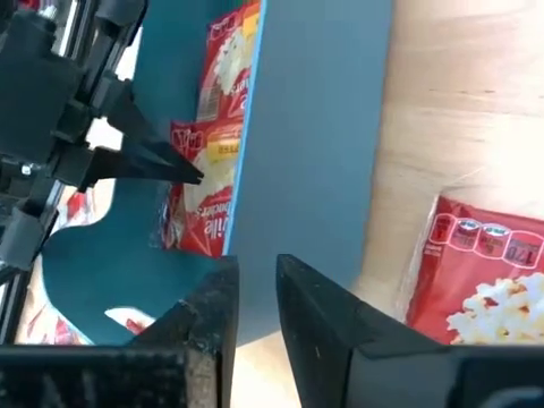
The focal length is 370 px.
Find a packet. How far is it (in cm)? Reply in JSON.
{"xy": [206, 141], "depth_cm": 26.3}
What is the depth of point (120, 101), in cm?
21.6
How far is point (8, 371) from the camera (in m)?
0.04
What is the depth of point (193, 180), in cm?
25.8
